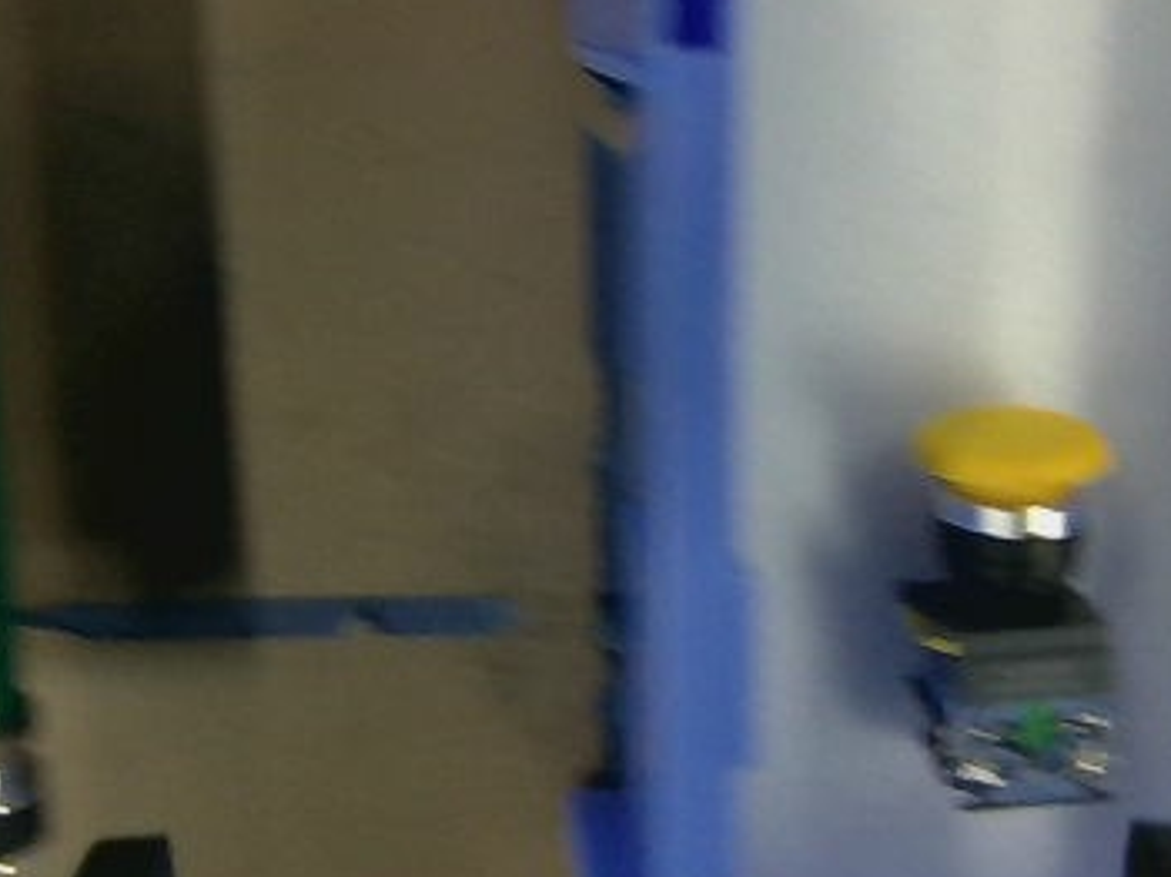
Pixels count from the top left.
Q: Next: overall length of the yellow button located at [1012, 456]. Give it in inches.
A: ~1.7 inches
